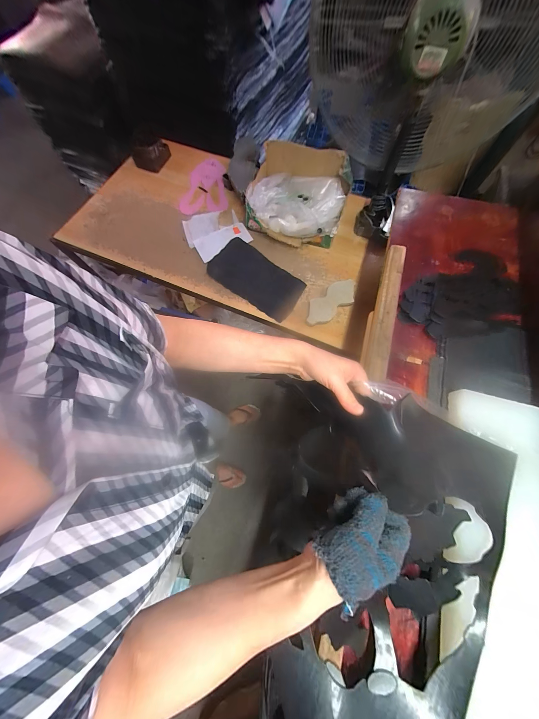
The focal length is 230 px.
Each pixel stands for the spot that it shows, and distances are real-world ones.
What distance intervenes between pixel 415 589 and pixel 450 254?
0.665m

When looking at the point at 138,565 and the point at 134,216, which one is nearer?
the point at 138,565

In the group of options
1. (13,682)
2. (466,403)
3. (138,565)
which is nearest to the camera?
(13,682)

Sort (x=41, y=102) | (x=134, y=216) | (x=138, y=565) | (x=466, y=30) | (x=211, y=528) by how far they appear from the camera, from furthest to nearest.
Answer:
1. (x=41, y=102)
2. (x=211, y=528)
3. (x=134, y=216)
4. (x=466, y=30)
5. (x=138, y=565)

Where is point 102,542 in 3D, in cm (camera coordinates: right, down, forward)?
(-12.6, 13.9, 17.8)

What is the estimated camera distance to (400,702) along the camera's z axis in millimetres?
293

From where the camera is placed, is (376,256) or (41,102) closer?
(376,256)

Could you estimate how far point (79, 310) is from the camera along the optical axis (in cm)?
19.9

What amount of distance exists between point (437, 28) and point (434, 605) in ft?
3.497

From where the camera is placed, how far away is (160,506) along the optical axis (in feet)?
0.771

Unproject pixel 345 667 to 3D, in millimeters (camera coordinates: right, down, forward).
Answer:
(101, 408, 312)

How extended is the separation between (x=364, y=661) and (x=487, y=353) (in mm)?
540

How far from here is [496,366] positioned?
459 millimetres

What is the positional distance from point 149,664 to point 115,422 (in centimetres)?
22.7

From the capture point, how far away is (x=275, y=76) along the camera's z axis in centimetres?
100.9

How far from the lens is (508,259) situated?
0.549 m

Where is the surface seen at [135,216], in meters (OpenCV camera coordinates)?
(-0.505, -0.540, 0.884)

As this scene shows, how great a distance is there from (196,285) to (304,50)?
1.321m

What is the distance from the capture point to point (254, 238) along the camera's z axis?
31.81 inches

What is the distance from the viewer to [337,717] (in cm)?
29.1

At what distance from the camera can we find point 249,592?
9.47 inches

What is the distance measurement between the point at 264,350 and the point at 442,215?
25.55 inches

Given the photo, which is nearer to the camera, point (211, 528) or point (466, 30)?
point (466, 30)
